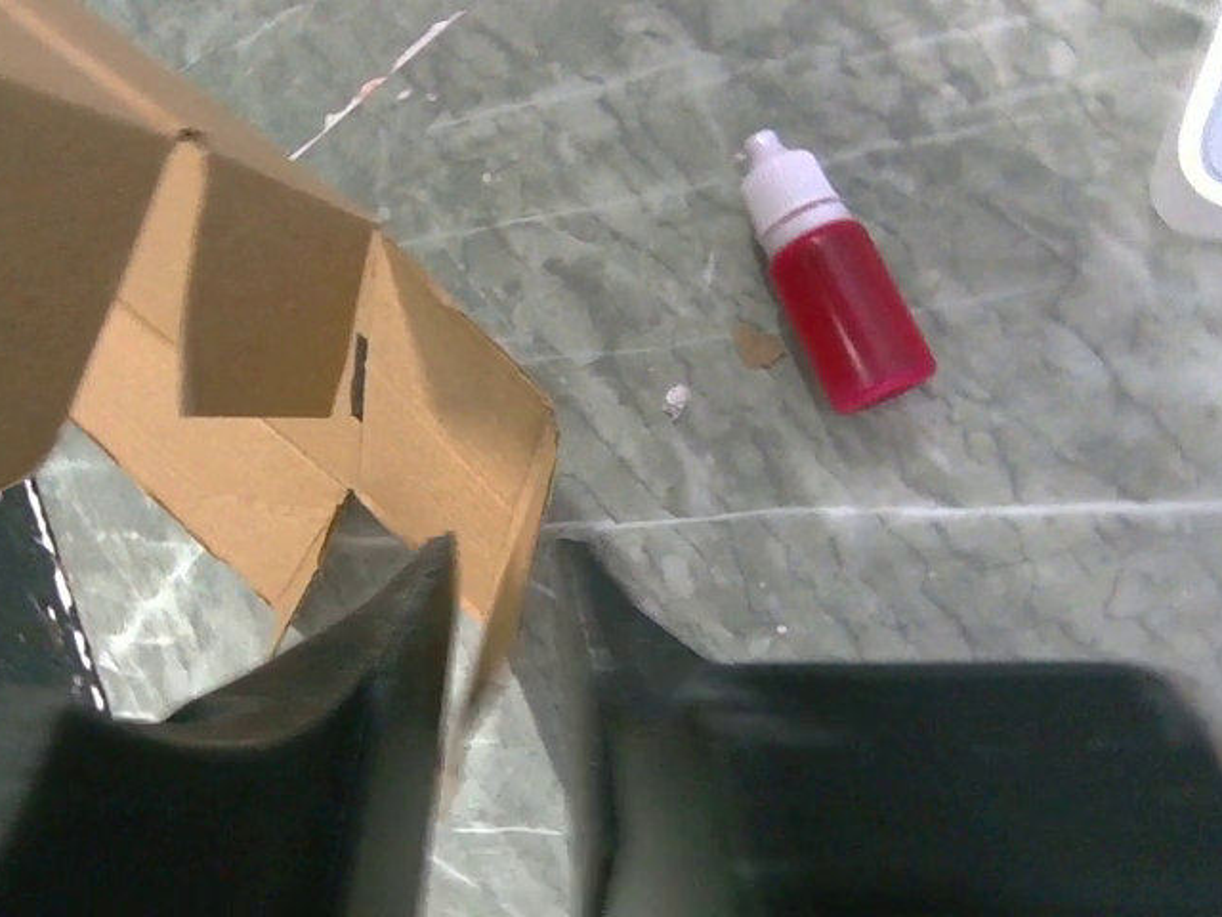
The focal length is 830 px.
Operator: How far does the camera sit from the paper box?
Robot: around 9.3cm
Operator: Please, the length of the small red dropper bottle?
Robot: around 6.0cm
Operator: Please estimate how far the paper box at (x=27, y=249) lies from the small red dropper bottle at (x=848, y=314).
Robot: around 13.1cm
